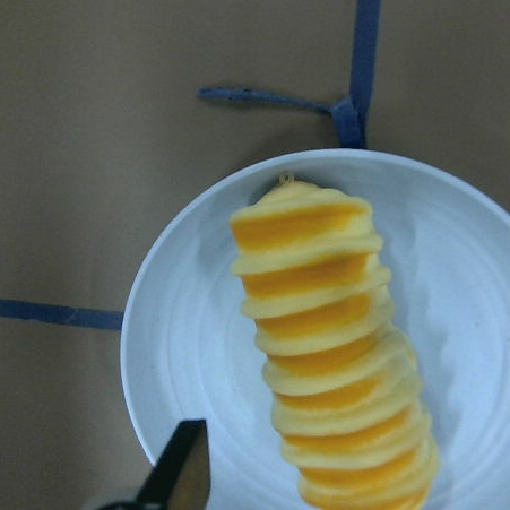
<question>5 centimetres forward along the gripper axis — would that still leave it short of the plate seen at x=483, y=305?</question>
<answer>Yes.</answer>
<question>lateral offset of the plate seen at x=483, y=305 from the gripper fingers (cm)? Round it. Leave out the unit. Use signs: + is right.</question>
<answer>6</answer>
